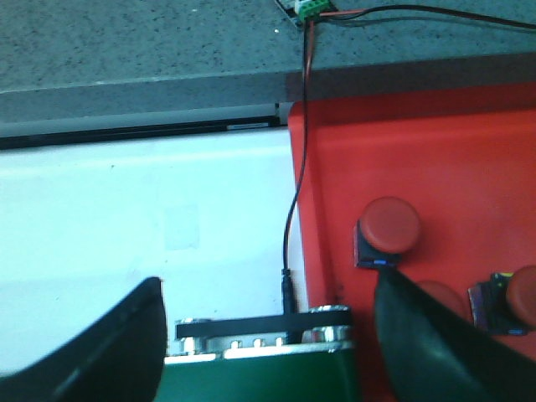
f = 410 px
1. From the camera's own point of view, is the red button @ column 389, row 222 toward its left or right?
Right
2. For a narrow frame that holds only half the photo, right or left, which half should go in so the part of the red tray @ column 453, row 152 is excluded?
Left
